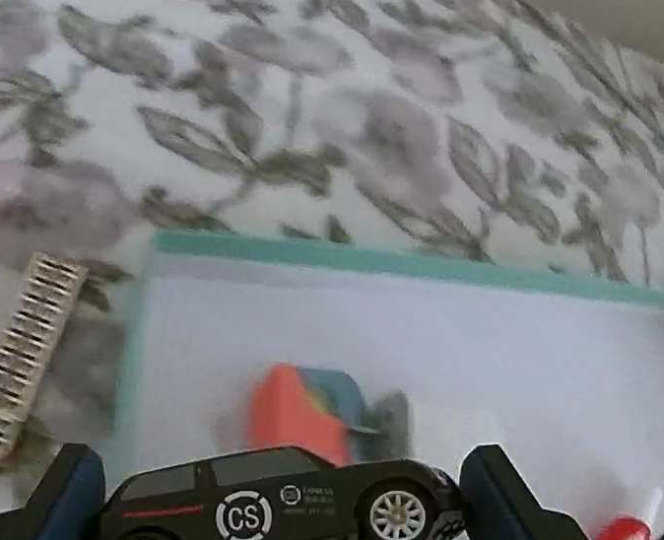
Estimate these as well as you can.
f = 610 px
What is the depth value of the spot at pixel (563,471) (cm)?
24.0 centimeters
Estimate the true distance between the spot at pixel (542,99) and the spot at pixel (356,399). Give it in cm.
25.0 centimeters
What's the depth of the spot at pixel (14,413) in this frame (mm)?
178 millimeters
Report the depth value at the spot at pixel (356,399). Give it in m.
0.208 meters
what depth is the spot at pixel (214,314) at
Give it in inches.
9.0 inches
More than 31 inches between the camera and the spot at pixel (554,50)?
no
